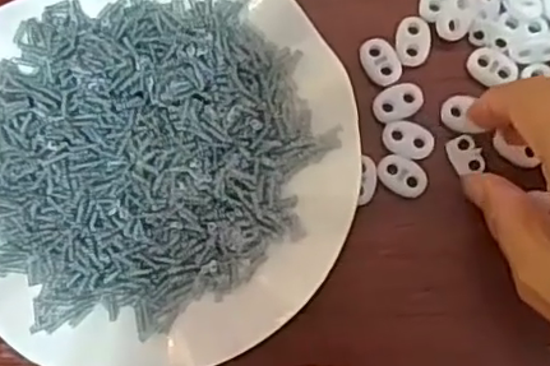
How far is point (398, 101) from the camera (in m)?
0.33
